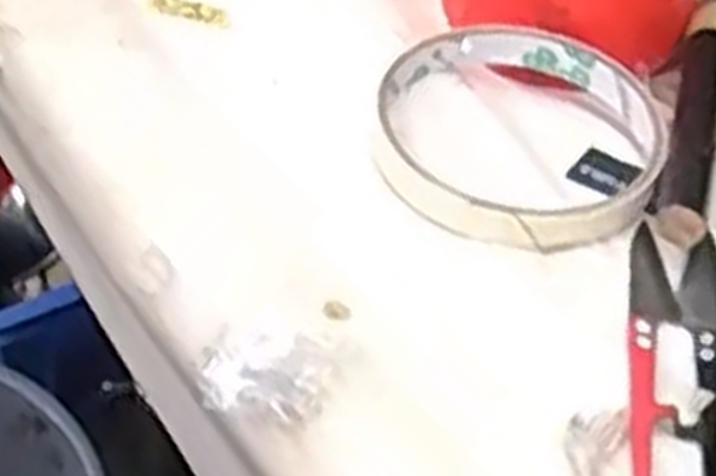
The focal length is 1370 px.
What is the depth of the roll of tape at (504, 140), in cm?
40.1
